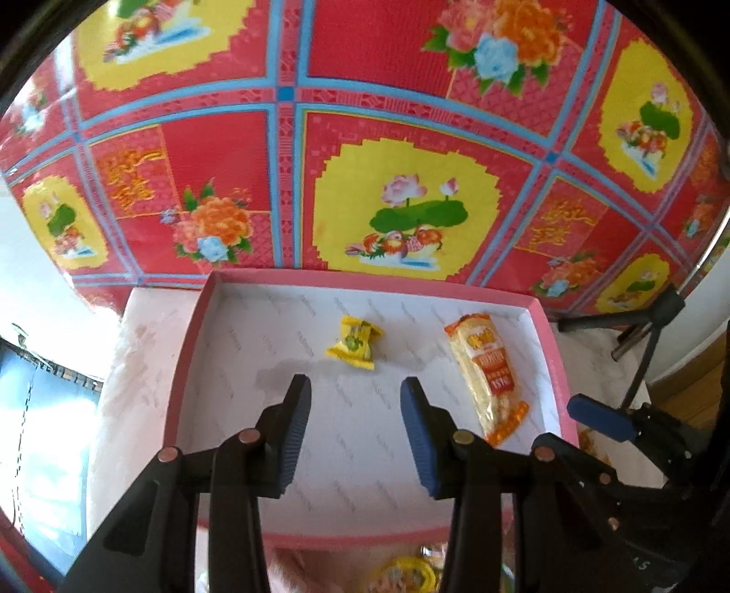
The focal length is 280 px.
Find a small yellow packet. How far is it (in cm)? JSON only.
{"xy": [356, 332], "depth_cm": 21.2}
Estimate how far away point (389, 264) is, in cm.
22.0
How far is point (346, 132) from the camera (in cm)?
13.3
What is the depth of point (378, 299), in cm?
24.4
